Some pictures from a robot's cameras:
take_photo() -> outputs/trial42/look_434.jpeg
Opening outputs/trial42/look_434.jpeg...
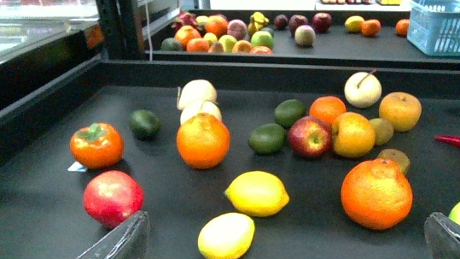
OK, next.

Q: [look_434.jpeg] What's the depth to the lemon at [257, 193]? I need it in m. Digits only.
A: 0.509
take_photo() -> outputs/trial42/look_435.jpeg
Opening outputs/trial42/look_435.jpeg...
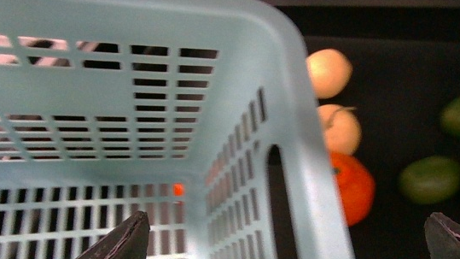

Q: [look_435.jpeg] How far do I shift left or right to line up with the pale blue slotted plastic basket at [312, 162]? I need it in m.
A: 0.020 right
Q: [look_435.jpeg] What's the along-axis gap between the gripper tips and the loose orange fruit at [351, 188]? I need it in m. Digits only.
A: 0.244
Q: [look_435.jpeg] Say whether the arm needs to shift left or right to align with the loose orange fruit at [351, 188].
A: right
